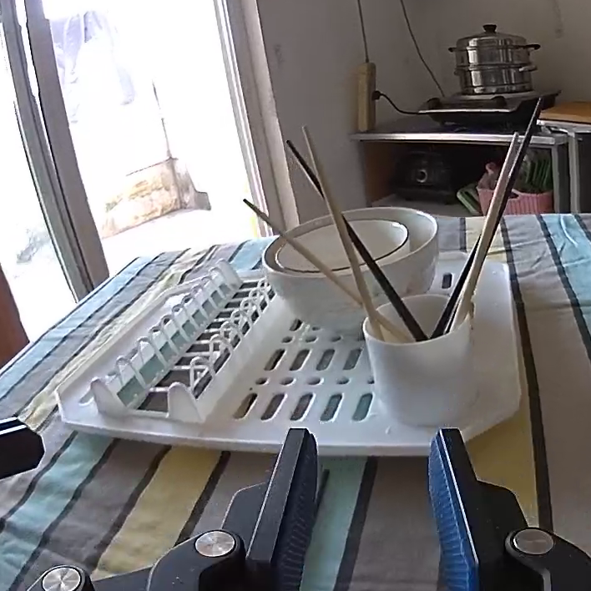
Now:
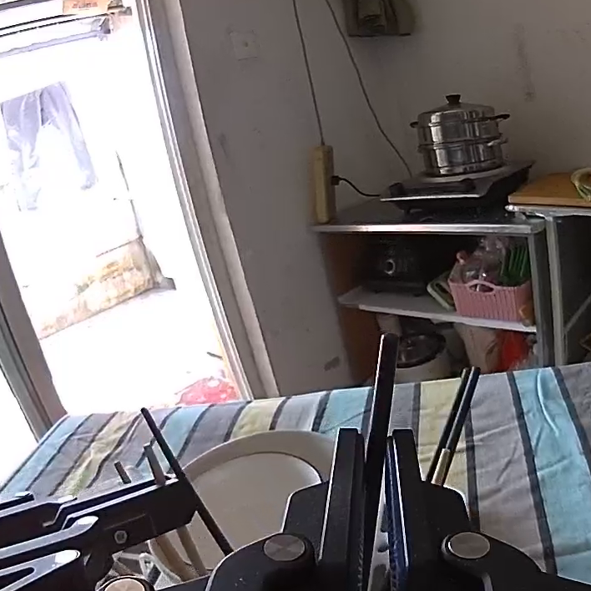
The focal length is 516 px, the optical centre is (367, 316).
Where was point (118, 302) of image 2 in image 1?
[145, 220]
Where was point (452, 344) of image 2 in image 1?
hidden
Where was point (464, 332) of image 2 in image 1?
hidden
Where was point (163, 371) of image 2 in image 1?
hidden
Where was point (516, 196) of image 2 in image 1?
[543, 113]
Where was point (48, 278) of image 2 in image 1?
hidden
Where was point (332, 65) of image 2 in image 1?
out of view
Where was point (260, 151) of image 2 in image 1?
[309, 63]
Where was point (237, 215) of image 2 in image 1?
[286, 118]
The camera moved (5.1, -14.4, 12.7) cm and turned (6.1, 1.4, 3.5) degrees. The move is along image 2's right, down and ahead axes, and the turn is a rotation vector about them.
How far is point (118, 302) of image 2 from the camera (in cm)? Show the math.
Match in image 1: (145, 220)
Lens distortion: too large to triangulate
Estimated depth ~ 329.4 cm
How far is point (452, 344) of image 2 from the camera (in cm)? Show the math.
Match in image 1: hidden, so can't triangulate
Estimated depth ~ 173.8 cm
